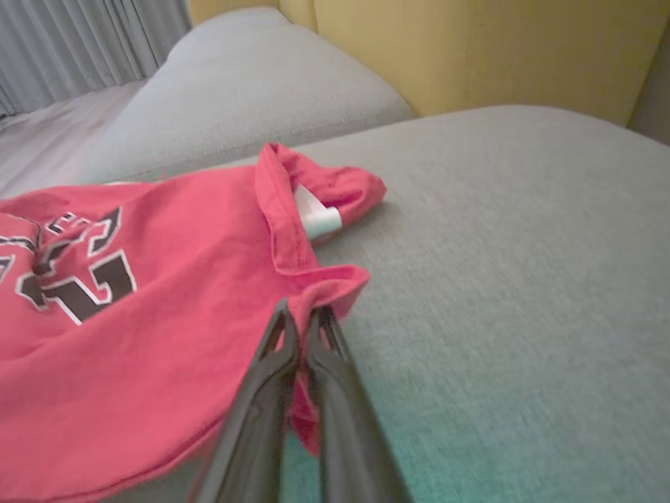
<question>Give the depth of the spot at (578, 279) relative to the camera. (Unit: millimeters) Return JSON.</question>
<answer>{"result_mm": 175}</answer>
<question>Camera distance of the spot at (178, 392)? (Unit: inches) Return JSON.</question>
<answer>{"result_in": 4.9}</answer>
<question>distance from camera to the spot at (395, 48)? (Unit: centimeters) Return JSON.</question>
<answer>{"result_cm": 62.6}</answer>
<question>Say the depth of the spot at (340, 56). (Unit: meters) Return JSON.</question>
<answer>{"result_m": 0.739}</answer>
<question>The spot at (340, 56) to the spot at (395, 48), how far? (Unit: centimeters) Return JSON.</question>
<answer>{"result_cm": 15.4}</answer>
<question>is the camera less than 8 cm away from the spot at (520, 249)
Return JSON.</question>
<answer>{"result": false}</answer>
